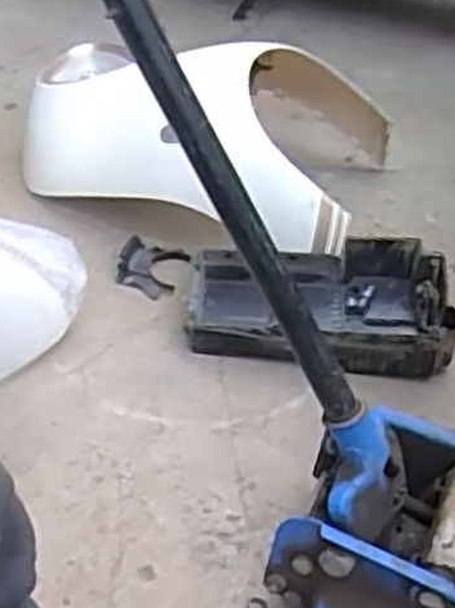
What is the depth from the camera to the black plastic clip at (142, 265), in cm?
131.6
